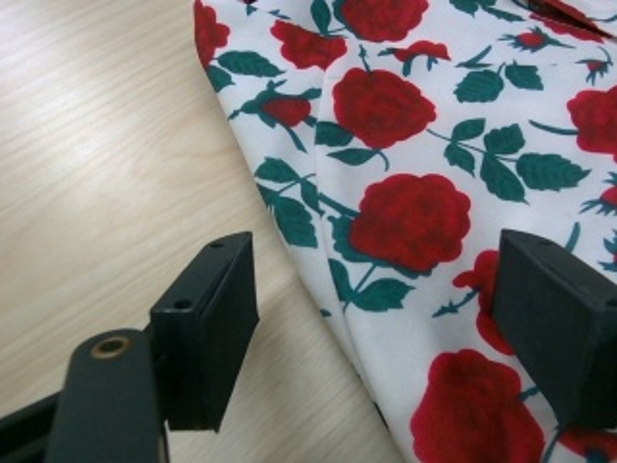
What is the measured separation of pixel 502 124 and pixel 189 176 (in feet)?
0.346

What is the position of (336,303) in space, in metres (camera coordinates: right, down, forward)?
(0.007, 0.018, 0.101)

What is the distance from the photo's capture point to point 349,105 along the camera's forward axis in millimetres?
142

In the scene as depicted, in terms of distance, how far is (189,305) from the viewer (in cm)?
7.0

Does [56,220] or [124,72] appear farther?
[124,72]

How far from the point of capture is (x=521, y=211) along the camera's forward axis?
116 millimetres

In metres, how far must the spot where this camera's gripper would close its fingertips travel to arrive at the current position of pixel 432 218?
0.019

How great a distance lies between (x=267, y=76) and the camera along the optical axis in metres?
0.155

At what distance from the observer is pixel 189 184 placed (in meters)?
0.143

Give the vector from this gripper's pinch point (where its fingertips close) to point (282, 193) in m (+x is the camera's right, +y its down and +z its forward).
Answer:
(-0.026, -0.018, 0.010)

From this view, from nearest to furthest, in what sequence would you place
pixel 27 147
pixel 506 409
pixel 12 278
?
pixel 506 409 → pixel 12 278 → pixel 27 147

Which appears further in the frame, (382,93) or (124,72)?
(124,72)

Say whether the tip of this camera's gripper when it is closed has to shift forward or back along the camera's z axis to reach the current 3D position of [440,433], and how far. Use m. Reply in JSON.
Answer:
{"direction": "back", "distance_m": 0.028}

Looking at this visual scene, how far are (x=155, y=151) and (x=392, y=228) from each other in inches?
3.62

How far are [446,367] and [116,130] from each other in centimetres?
14.2

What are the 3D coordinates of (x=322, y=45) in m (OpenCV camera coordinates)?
(0.006, -0.072, 0.162)

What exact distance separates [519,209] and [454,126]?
1.45 inches

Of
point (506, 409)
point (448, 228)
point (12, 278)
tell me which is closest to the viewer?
point (506, 409)

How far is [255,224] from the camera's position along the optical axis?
130 mm

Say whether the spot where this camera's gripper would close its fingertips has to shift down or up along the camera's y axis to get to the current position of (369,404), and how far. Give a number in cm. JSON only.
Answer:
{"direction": "down", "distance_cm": 3.3}

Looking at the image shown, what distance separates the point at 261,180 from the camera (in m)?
0.127

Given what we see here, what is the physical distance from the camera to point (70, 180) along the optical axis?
152 mm

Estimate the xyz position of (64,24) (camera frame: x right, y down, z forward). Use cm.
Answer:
(-11.7, -10.0, 21.0)

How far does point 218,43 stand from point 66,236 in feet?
0.293

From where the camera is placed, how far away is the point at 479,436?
0.074 metres
